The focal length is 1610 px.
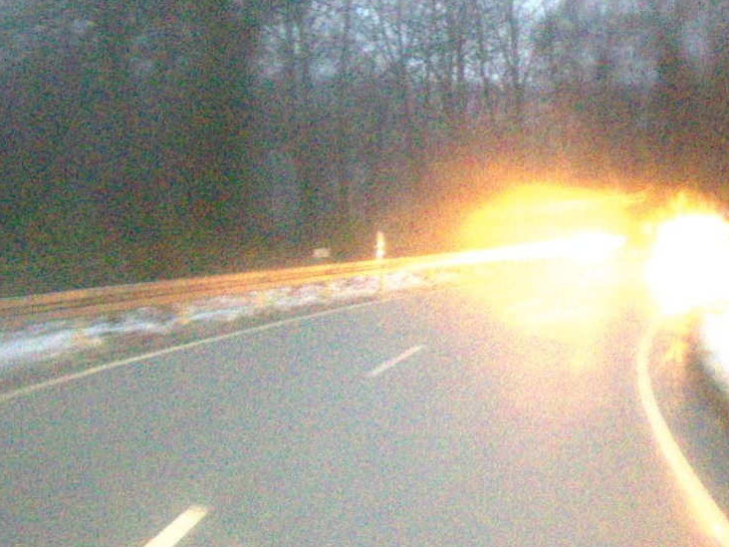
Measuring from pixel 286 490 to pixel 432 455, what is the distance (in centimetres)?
178

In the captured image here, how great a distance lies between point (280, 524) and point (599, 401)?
6648 mm

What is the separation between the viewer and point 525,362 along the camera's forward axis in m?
18.4

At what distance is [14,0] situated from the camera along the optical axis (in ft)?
98.2

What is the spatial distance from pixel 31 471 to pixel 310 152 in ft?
119

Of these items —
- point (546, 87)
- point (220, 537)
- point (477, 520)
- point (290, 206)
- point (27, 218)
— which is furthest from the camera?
point (546, 87)

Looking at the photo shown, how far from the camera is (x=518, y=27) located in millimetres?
61399

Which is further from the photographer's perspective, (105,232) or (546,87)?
(546,87)

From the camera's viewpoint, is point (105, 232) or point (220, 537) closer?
point (220, 537)

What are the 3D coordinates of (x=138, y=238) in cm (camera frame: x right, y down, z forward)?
(-435, -65, 3156)

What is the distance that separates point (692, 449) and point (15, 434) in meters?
4.81

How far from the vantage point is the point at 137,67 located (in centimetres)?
3654

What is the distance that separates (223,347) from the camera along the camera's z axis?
19.9 meters

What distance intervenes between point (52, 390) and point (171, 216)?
1802cm

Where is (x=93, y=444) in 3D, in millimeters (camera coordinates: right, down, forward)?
(-1878, 1134, 11418)

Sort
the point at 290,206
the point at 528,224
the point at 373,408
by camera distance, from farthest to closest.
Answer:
the point at 528,224 > the point at 290,206 > the point at 373,408

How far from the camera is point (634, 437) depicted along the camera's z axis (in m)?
12.0

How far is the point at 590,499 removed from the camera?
9330mm

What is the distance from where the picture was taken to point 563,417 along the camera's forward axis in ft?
42.8

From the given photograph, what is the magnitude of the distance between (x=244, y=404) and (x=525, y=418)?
8.25ft

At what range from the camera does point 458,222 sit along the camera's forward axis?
176 ft

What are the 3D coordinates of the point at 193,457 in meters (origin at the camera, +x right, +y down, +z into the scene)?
(-1.13, 1.16, 10.83)

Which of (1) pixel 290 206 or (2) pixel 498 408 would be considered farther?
(1) pixel 290 206
